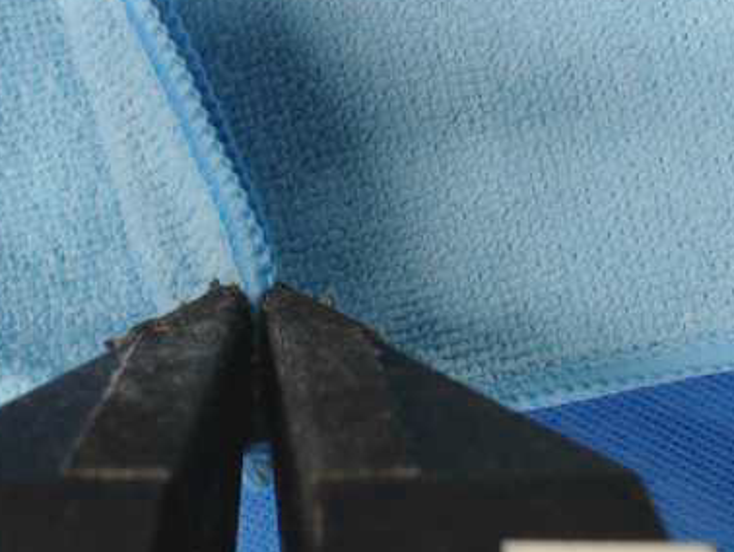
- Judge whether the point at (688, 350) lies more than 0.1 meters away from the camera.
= yes
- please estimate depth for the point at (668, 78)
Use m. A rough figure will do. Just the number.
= 0.19
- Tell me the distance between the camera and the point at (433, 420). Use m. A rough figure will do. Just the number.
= 0.10
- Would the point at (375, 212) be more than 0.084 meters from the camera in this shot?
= yes
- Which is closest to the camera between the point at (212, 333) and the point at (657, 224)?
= point at (212, 333)
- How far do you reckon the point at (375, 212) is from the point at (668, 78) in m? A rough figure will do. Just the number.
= 0.05
